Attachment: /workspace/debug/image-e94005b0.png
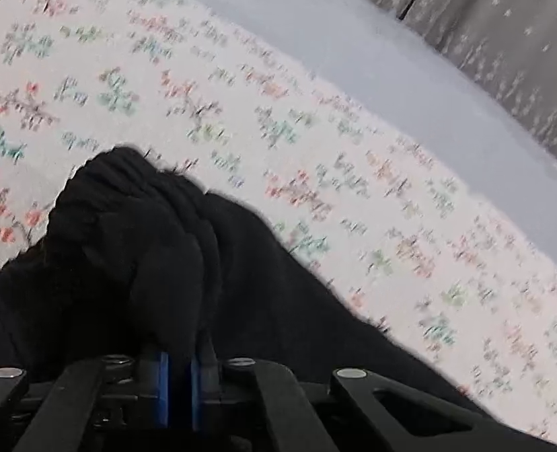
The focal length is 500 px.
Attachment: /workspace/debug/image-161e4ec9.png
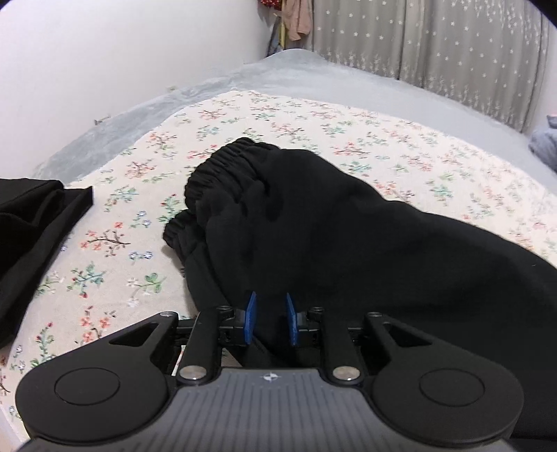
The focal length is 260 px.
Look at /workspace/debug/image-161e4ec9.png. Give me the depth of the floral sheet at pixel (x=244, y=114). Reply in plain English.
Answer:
Its depth is about 44.2 cm.
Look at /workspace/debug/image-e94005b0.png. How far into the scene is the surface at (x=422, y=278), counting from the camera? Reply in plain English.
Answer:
It's 39.4 cm away.
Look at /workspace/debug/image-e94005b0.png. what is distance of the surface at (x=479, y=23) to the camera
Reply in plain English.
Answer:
It's about 193.1 cm away.
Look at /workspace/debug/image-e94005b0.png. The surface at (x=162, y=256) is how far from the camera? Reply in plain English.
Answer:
Its depth is about 14.5 cm.
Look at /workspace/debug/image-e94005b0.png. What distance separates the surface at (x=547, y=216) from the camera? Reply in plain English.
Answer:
Estimated at 78.7 cm.
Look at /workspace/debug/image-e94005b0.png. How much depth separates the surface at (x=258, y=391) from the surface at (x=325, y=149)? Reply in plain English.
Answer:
35.0 cm, approximately.
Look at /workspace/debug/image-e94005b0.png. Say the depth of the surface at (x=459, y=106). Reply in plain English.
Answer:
Approximately 90.9 cm.
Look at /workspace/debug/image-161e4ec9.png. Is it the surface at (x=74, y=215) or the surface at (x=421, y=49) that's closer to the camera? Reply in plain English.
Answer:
That's the surface at (x=74, y=215).
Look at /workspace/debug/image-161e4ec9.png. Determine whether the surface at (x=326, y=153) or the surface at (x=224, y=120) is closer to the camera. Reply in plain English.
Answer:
The surface at (x=326, y=153).
